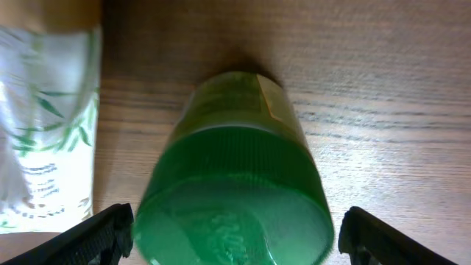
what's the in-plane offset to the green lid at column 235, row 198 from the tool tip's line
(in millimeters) Shift it 1 mm right and 27 mm up.
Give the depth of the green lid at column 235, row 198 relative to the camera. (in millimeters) Close to 65 mm.
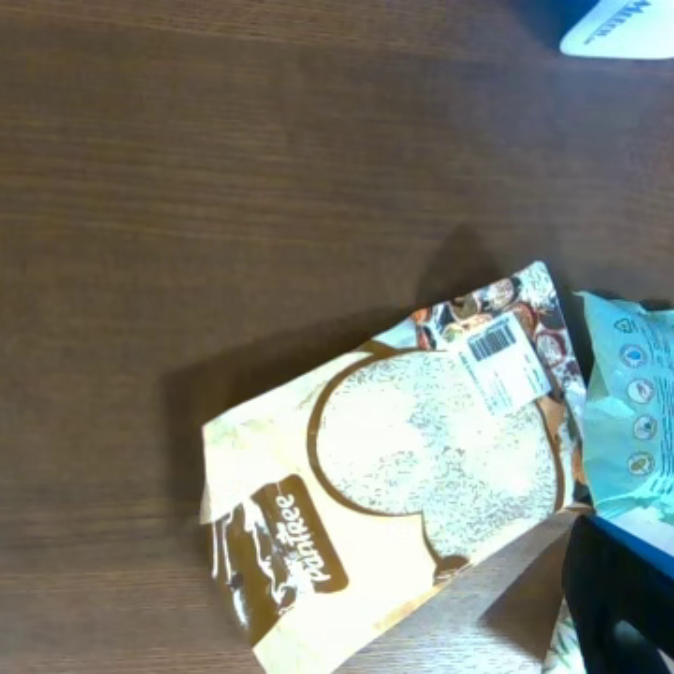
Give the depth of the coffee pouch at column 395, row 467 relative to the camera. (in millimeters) Close to 325 mm.
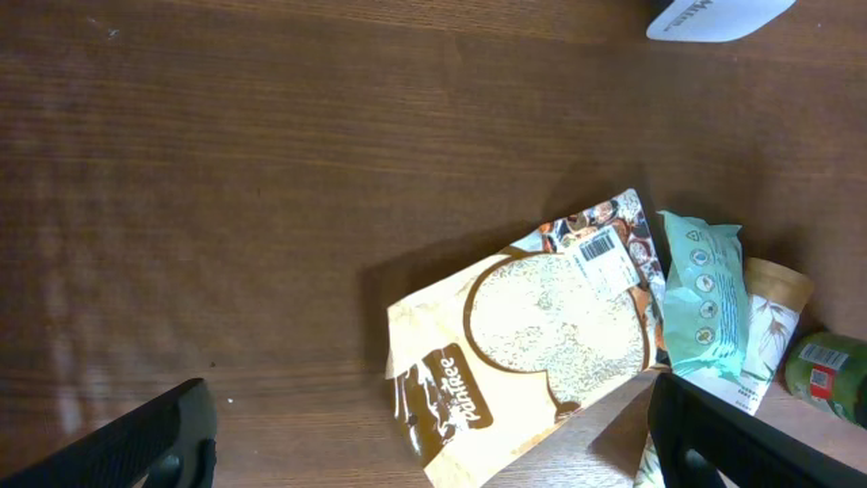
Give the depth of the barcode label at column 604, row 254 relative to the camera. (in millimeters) Close to 332 mm.
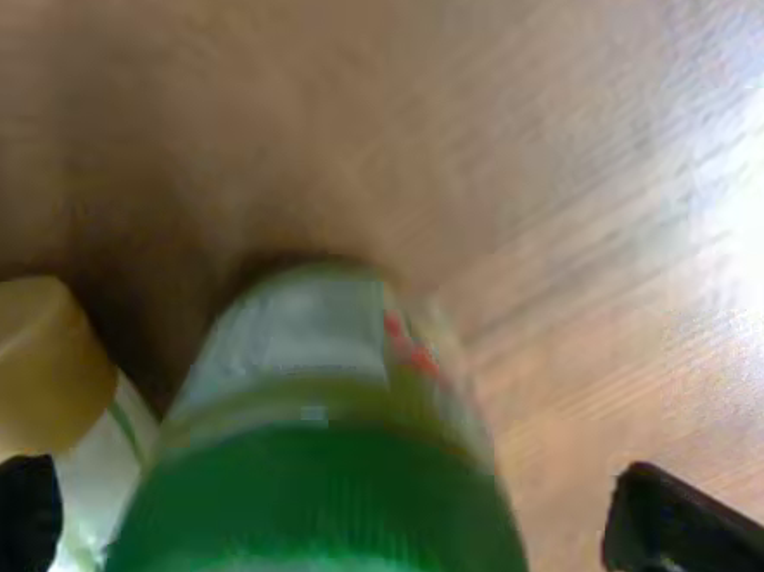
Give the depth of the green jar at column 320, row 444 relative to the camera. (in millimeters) Close to 83 mm.
